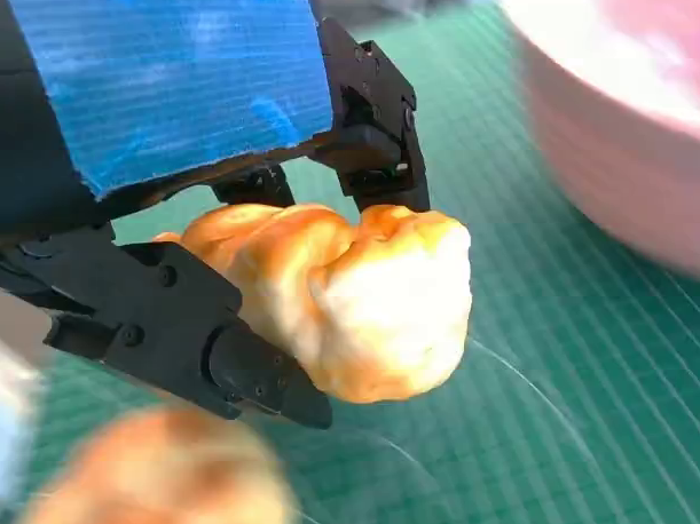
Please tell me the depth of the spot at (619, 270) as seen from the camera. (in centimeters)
20.1 cm
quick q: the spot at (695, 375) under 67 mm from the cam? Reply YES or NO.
NO
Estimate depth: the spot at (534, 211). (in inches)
9.1 in
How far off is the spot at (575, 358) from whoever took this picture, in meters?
0.178 m
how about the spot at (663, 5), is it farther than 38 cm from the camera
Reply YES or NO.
NO
